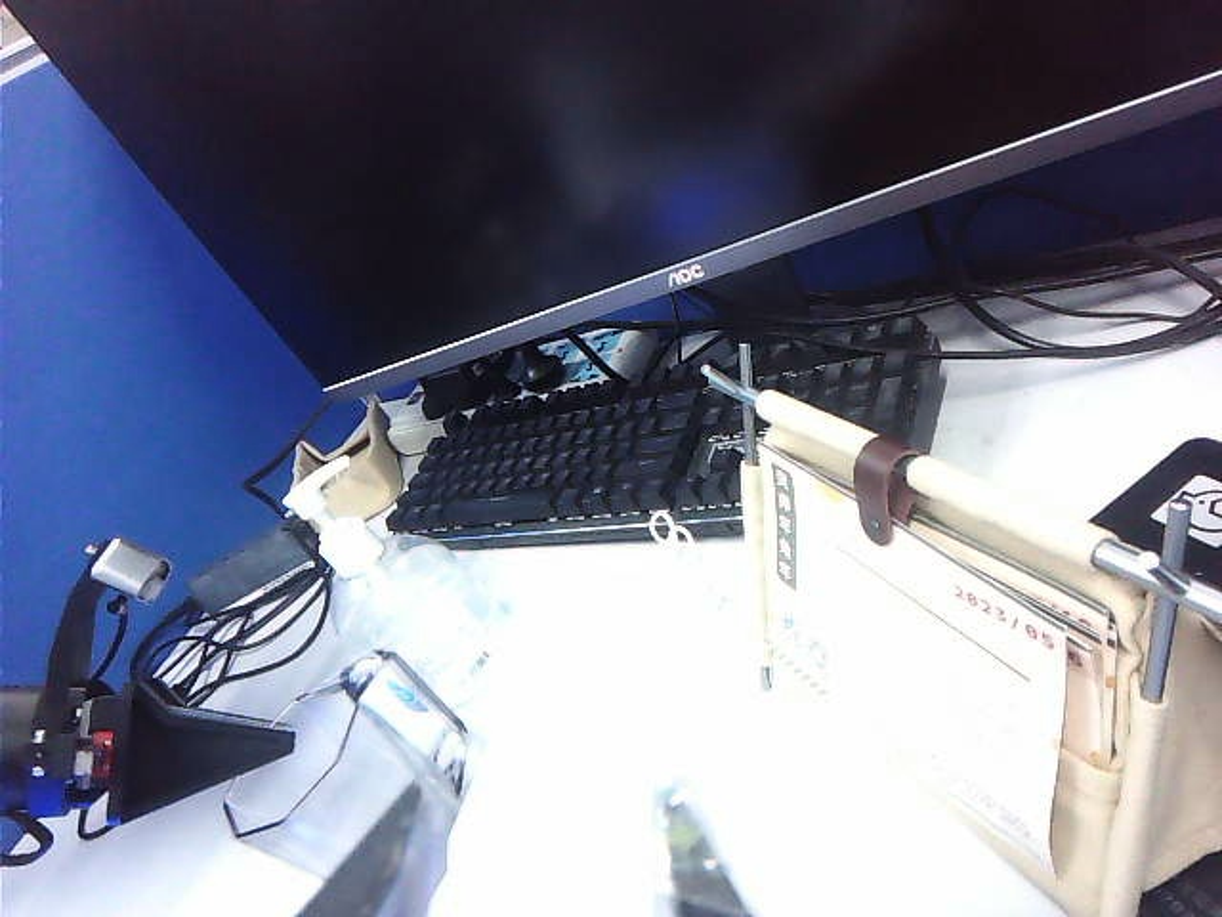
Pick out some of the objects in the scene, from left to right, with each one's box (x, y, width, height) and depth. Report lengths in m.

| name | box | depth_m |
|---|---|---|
| black computer monitor | [10, 0, 1212, 395] | 0.529 |
| black keyboard | [388, 317, 553, 231] | 0.605 |
| beige fabric organizer | [743, 392, 479, 525] | 0.259 |
| white paper sheet | [760, 449, 305, 420] | 0.301 |
| black cable | [918, 206, 132, 142] | 0.579 |

